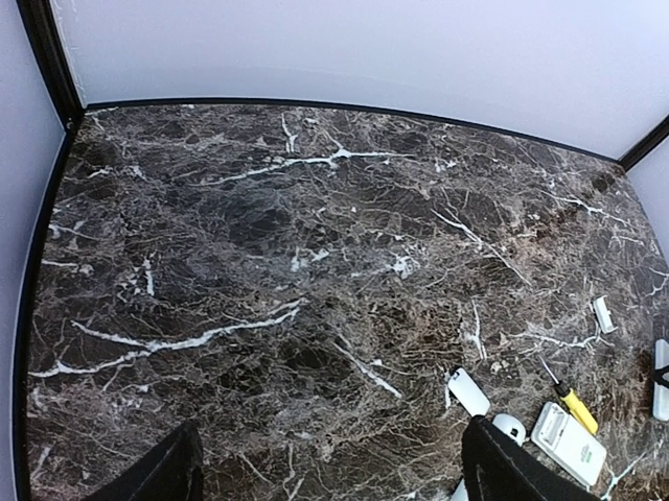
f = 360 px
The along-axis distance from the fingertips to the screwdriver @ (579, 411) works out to 16.6 centimeters.
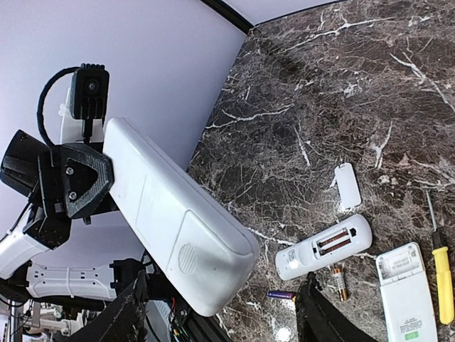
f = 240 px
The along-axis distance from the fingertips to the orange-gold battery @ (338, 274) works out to 11.7 centimeters.
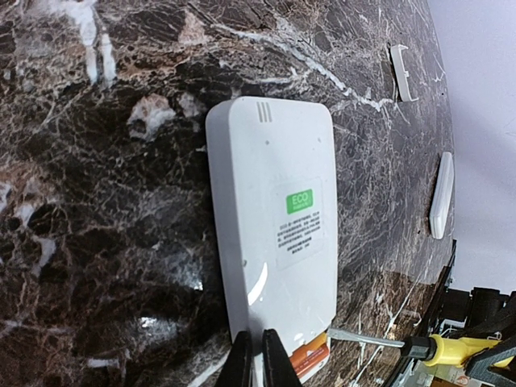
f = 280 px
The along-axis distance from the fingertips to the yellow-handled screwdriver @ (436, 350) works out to 0.6 centimeters.
